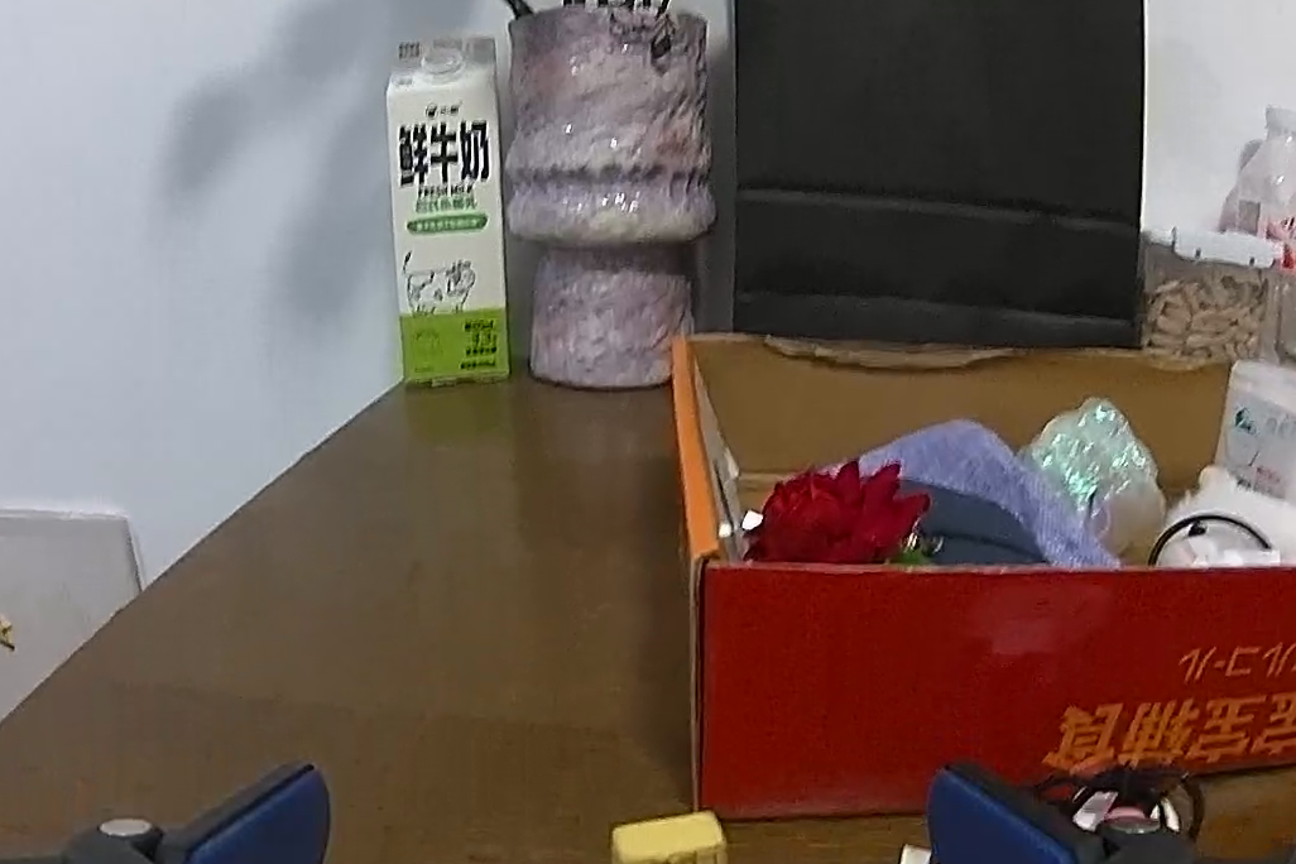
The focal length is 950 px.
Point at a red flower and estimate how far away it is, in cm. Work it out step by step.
Position in the image: (838, 516)
Edge pixels: (763, 512), (924, 512)
Size in the image = 924 − 763 = 161 px
Actual size ≈ 4.5 cm
Distance = focal length × actual size ÷ size in the image = 950 × 4.5 ÷ 161 = 26.6 cm
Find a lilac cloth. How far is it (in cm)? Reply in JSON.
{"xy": [964, 459], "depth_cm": 37.3}
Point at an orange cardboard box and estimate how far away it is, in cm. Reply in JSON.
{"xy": [838, 686], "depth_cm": 20.4}
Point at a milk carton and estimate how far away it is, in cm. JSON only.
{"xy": [445, 82], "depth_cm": 55.1}
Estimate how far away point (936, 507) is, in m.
0.297
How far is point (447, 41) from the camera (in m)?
0.565
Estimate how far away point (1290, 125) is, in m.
0.512
